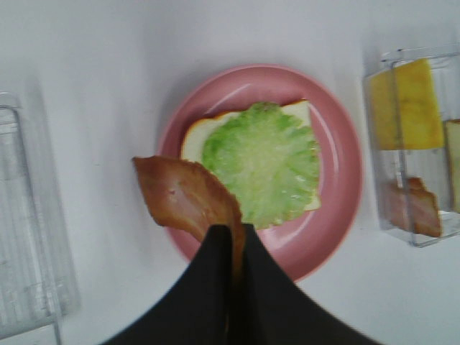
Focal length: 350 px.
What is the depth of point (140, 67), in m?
0.326
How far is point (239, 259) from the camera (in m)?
0.094
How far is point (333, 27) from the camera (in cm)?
38.1
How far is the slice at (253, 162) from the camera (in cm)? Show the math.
Physical size: about 11.0 cm
Opposite edges: (239, 111), (270, 225)
Size in the image = sqrt((270 - 239)^2 + (225 - 111)^2) = 118 px
Depth = focal length * physical size / size in the image = 350 * 11.0 / 118 = 32.6 cm
